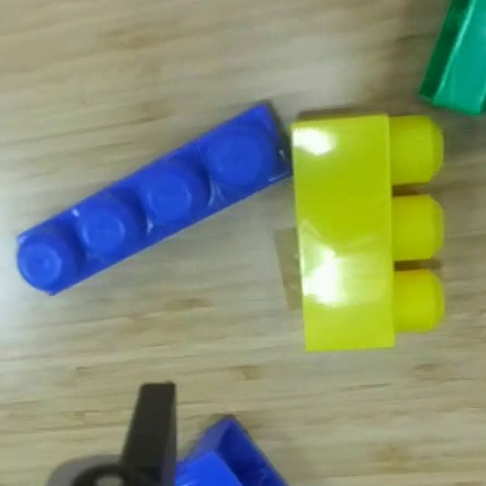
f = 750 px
Horizontal position check: is the yellow lego at pixel [361, 154] right or left of the chunky blue plastic brick at pixel [229, 162] in the image? Format: JSON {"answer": "right"}
From what you can see, is the yellow lego at pixel [361, 154] narrow enough to fit between fingers opened to 10 centimetres? Format: JSON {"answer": true}
